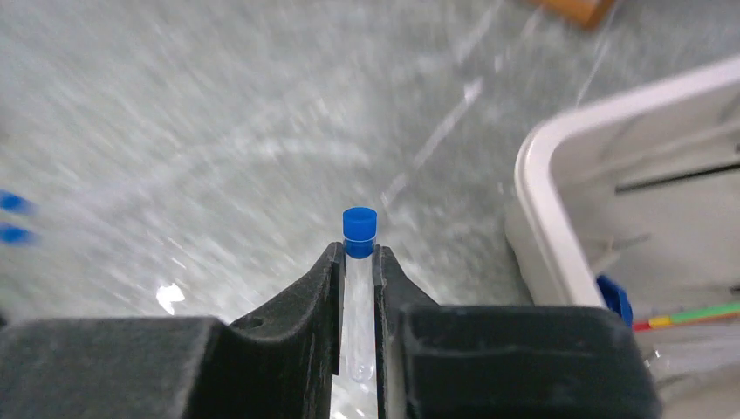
Query: Would a gripper entering from the left border of the photo reach the white storage box @ (x=654, y=236) sooner than one entering from the right border?
Result: no
Query: Between saying the white storage box @ (x=654, y=236) is on the photo's right and saying it is on the photo's left, which is the mistake, the first or the second?
Result: the second
